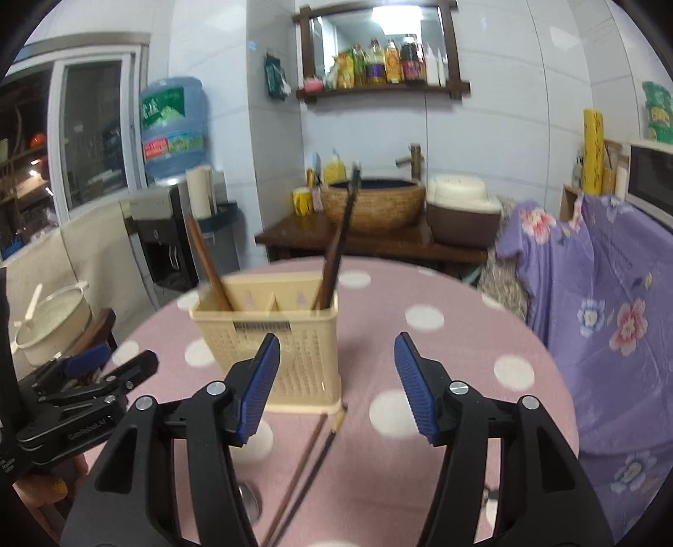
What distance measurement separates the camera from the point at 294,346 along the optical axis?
0.743 ft

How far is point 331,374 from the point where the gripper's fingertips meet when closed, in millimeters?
140

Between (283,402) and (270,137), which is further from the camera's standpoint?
(270,137)

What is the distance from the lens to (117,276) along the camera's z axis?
0.776 m

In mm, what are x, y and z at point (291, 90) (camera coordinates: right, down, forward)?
(-210, -842, 971)

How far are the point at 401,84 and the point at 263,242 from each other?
0.839 metres

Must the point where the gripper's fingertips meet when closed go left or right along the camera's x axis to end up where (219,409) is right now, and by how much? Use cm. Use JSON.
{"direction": "left", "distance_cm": 3.9}

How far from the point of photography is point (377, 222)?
0.797m

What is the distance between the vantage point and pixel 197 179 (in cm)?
70.2

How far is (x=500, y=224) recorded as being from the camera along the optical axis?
69.4 cm

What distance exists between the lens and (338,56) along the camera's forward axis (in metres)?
0.843

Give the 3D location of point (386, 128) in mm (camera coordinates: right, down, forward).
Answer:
(218, -634, 1008)

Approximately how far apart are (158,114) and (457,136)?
1181 mm

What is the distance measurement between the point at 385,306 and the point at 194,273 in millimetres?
722

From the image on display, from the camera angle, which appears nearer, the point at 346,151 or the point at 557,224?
the point at 557,224

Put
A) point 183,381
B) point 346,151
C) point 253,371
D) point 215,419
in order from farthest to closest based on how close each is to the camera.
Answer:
point 346,151, point 183,381, point 253,371, point 215,419

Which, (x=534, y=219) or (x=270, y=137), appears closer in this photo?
(x=534, y=219)

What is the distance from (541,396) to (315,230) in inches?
32.57

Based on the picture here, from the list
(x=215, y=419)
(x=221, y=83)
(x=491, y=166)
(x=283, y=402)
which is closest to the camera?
(x=215, y=419)

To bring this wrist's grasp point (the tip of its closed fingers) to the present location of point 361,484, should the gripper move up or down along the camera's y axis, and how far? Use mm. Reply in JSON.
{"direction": "down", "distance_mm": 178}

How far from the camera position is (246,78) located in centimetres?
69.8

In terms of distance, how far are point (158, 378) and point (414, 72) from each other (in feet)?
3.923

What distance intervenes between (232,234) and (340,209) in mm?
504

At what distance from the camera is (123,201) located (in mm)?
763

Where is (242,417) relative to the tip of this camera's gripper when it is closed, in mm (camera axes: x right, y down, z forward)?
(-30, 9, -62)

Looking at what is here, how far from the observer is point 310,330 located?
21.7 centimetres

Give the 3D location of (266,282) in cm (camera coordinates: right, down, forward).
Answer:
(-7.7, 1.2, 27.5)
